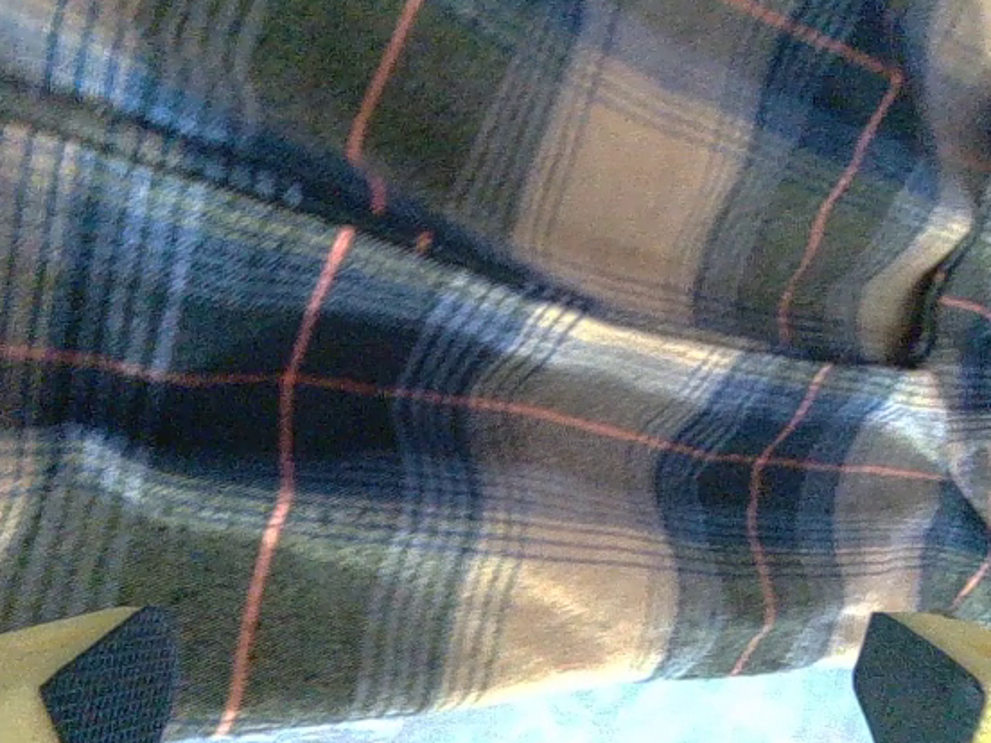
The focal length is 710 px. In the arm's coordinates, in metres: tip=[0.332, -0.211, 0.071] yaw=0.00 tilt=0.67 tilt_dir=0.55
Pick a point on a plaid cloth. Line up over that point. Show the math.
Plaid cloth: pixel (467, 327)
Where the gripper would land: (361, 490)
Offset right in the image ≈ 0.024 m
Offset up in the image ≈ 0.031 m
Image right, in the arm's axes = (cos(yaw), sin(yaw)) = (cos(0.00), sin(0.00)) = (1.000, 0.000)
Image up, in the arm's axes = (-sin(yaw), cos(yaw)) = (0.000, 1.000)
Move = offset right × image right + offset up × image up = 0.024 × (1.000, 0.000) + 0.031 × (0.000, 1.000) = (0.024, 0.031) m
New position = tip + move = (0.332, -0.211) + (0.024, 0.031) = (0.356, -0.180) m
Length of the move = √(0.024² + 0.031²) = 0.039 m
Lined up to begin with (within 0.02 m)? 0.039 ≥ 0.02, so no
